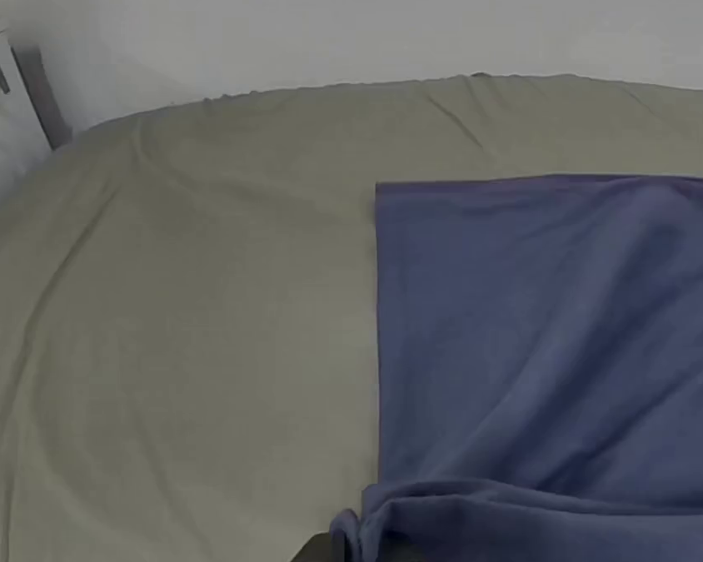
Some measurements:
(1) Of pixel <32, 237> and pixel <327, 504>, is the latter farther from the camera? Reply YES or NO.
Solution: NO
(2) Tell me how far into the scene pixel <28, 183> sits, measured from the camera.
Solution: 73.8 cm
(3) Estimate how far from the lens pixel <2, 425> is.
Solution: 28.2 cm
